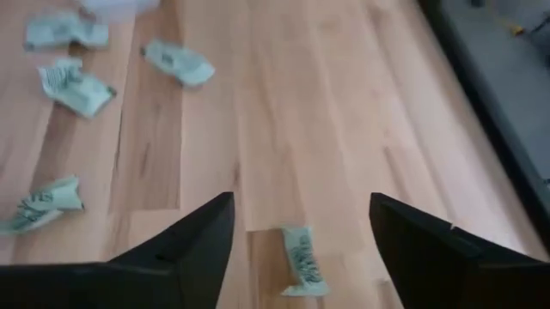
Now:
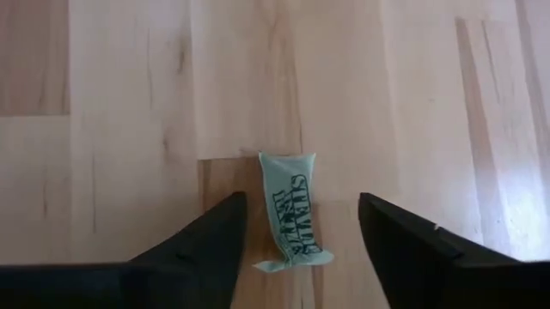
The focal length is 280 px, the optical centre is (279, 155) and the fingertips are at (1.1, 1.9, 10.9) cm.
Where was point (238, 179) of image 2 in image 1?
[270, 243]
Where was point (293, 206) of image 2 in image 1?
[302, 252]
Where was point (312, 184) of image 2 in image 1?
[313, 244]
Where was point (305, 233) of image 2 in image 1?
[312, 267]
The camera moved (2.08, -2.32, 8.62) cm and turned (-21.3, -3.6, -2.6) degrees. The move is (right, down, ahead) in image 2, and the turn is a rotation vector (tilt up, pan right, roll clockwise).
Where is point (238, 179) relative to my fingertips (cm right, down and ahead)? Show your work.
Same point in image 1: (270, 243)
Lens distortion: small
Corrected for the turn = (270, 243) rotated by (21.3, 3.6, 2.6) degrees = (286, 136)
Parallax in x = 286 - 238 = 48 px
Pixels from centre = 286 - 279 = 7 px
Depth = (focal length * move right - pixels from centre * move ahead) / parallax = (280 * 2.08 - 7 * 8.62) / 48 = (582.4 - 60.34) / 48 = 522.06 / 48 = 10.9 cm
Right of the camera = (x - centre x) * depth / focal length = (238 - 279) * 10.9 / 280 = -1.6 cm
Down from the camera = (y - centre y) * depth / focal length = (179 - 155) * 10.9 / 280 = 0.9 cm
From the fingertips = (right, down, depth) - fingertips = (-1.6, 0.9, 10.9) - (1.1, 1.9, 10.9) = (-2.7, -1.0, 0.0) cm
Is that point where the fingertips would close? maybe
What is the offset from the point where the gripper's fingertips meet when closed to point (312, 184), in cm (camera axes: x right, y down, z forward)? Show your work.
Same point in image 1: (313, 244)
Lens distortion: small
Corrected for the turn = (313, 244) rotated by (21.3, 3.6, 2.6) degrees = (328, 139)
Parallax in y = 139 - 184 = -45 px
Pixels from centre = 139 - 155 = -16 px
Depth = (focal length * move down - pixels from centre * move ahead) / parallax = (280 * (-2.32) - (-16) * 8.62) / (-45) = (-649.6 - (-137.92)) / (-45) = -511.68 / (-45) = 11.4 cm
Right of the camera = (x - centre x) * depth / focal length = (312 - 279) * 11.4 / 280 = 1.3 cm
Down from the camera = (y - centre y) * depth / focal length = (184 - 155) * 11.4 / 280 = 1.2 cm
From the fingertips = (right, down, depth) - fingertips = (1.3, 1.2, 11.4) - (1.1, 1.9, 10.9) = (0.2, -0.7, 0.5) cm
Is that point where the fingertips would close? maybe
